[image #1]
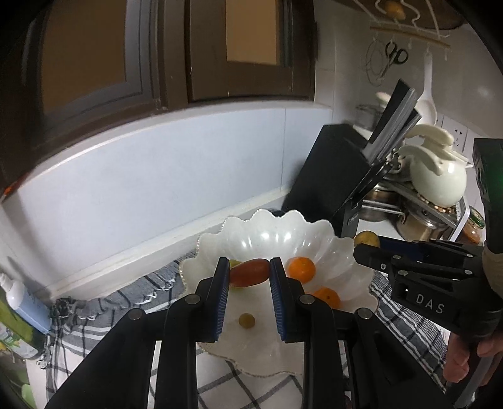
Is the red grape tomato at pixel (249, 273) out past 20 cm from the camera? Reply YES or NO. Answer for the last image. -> NO
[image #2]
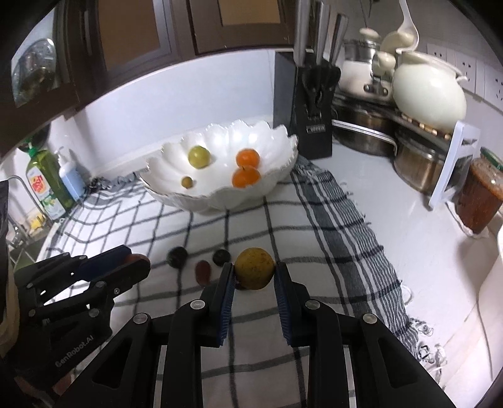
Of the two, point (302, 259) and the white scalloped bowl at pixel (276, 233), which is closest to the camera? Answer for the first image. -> Point (302, 259) is closer.
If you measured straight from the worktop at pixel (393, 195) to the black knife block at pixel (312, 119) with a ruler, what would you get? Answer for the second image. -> 20.8 cm
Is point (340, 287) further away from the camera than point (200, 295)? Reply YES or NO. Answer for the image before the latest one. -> YES
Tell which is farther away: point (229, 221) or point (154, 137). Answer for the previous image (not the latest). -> Point (229, 221), it's more distant.
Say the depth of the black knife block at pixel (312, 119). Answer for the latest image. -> 32.9 cm or so.
